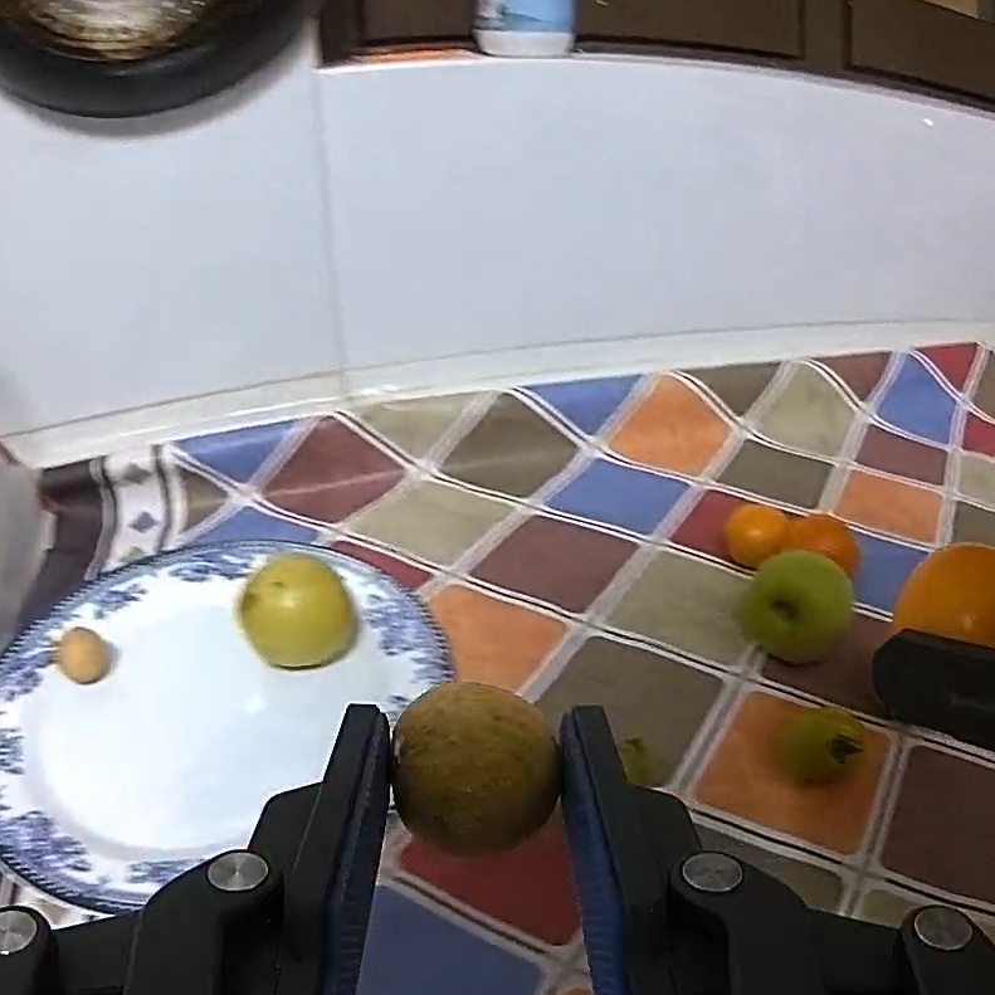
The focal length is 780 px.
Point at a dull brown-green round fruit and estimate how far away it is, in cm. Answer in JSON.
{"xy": [474, 765], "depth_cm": 10.6}
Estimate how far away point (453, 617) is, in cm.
36.2
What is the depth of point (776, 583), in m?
0.31
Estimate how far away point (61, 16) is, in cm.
27.9
